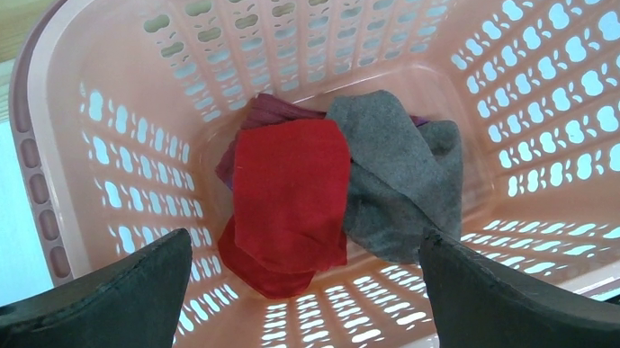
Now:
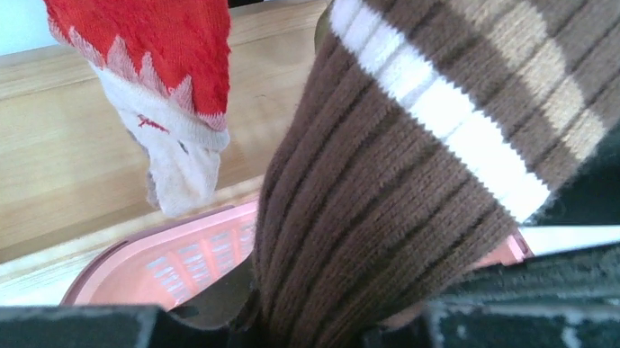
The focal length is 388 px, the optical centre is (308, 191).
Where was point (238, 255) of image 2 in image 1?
[270, 49]
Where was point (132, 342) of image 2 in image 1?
on the gripper
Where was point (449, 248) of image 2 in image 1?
moved
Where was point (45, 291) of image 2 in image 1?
hidden
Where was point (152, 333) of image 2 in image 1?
on the gripper
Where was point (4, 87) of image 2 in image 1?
out of view
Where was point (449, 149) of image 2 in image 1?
out of view
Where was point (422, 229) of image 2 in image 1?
moved
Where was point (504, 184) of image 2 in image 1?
out of view
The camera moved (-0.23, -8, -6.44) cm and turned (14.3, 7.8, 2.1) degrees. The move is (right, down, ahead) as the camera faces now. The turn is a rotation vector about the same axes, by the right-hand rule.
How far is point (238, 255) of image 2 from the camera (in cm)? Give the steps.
Match in image 1: (270, 49)
Lens distortion: small
Without the rotation = (270, 49) rotated by (-14.3, -7.8, -2.1) degrees = (216, 152)
Shift in y = 152 - 255 = -103 px
Pixels from centre = 152 - 191 = -39 px
Depth = (focal length * move down - pixels from centre * move ahead) / shift = (388 * (-8) - (-39) * (-6.44)) / (-103) = (-3104 - 251.16) / (-103) = -3355.16 / (-103) = 32.6 cm
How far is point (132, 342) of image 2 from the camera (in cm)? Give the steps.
Match in image 1: it moves with the camera, so can't triangulate
Estimated depth: about 3.2 cm
